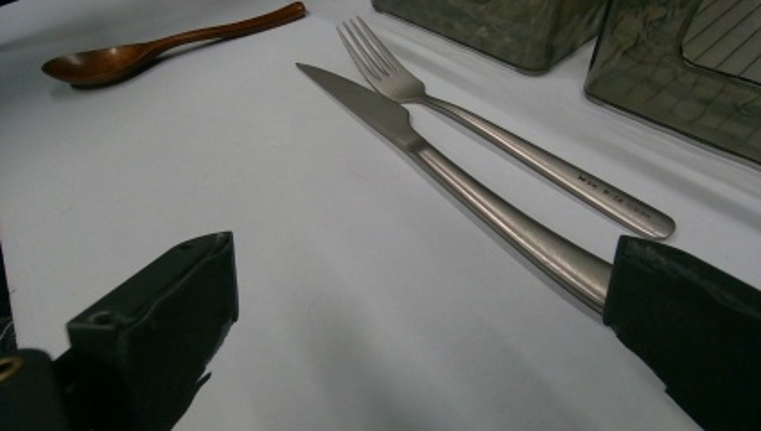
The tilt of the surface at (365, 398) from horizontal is 0 deg.
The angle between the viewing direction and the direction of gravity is 39 deg.
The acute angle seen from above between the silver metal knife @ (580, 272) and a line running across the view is 54 deg.
